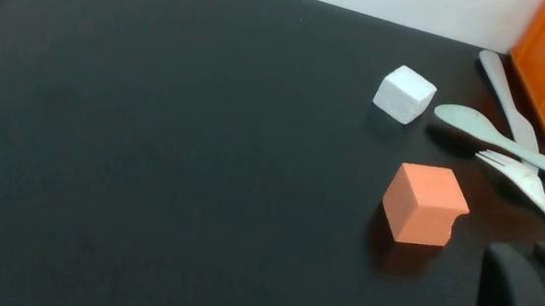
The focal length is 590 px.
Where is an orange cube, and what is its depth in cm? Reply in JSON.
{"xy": [422, 200], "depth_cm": 36.1}
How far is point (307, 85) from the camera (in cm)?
48.8
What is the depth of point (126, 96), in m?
0.411
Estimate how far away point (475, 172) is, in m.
0.464
